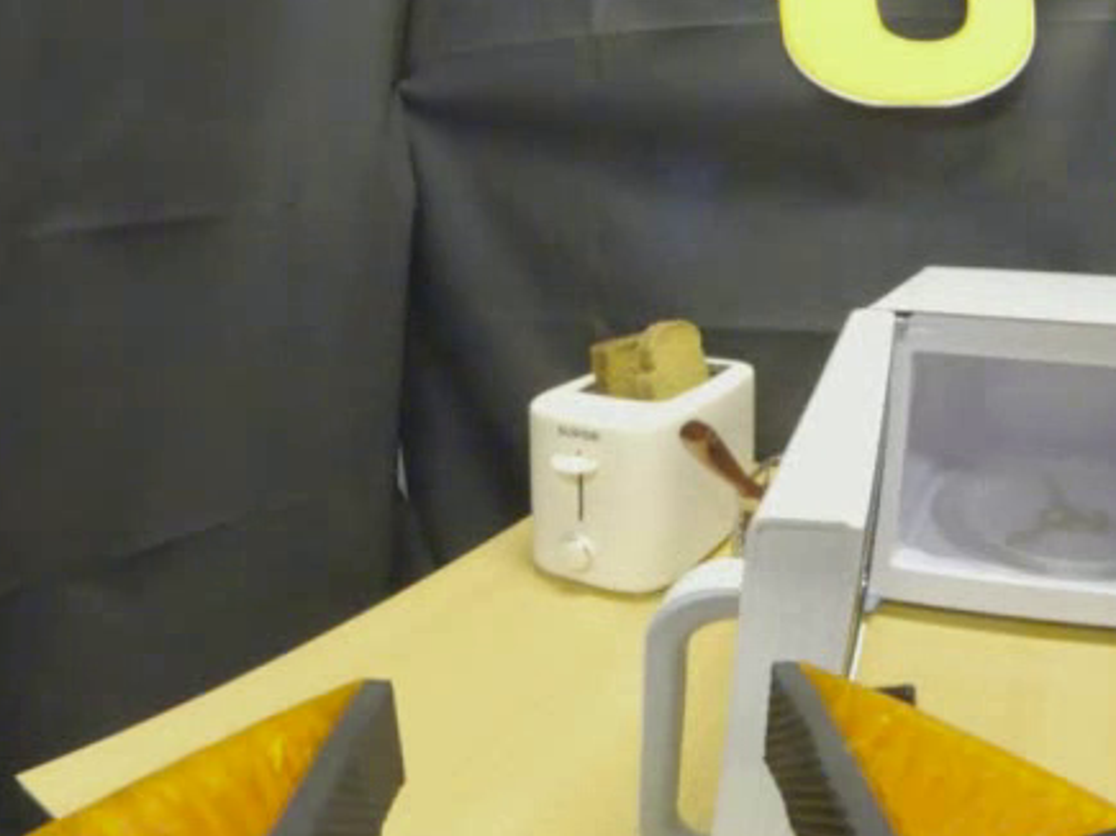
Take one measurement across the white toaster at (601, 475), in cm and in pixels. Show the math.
Real size ≈ 15.3 cm
Opposite edges: (532, 475), (717, 475)
Apparent size = 717 − 532 = 185 px
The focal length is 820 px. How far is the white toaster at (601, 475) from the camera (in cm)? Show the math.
Depth = focal length × real size / apparent size = 820 × 15.3 / 185 = 67.8 cm
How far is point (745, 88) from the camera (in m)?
0.947
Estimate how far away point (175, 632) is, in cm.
78.3
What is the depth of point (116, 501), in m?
0.739
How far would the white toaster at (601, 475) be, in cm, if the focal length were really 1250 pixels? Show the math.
Depth = focal length × real size / apparent size = 1250 × 15.3 / 185 = 103.4 cm
